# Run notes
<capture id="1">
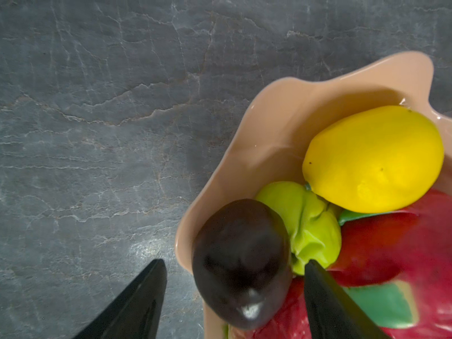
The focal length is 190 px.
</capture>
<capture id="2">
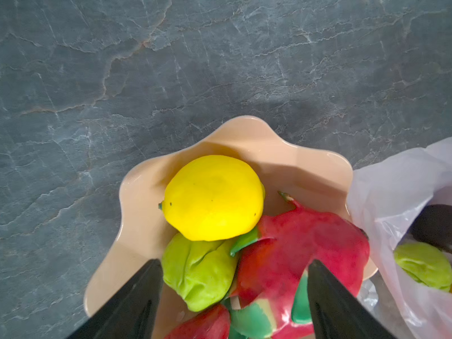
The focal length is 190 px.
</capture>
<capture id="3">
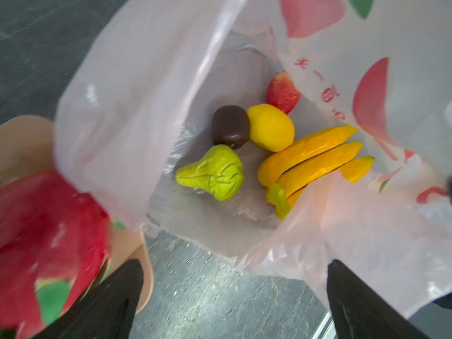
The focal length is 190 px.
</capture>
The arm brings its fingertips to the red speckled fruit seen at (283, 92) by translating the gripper 0.088 m right, 0.046 m up and 0.265 m forward.
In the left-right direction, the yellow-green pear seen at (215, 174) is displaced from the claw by 0.018 m left.
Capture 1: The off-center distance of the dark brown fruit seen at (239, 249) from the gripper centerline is 0.005 m right.
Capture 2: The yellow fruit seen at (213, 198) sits 0.054 m from the gripper's fingertips.
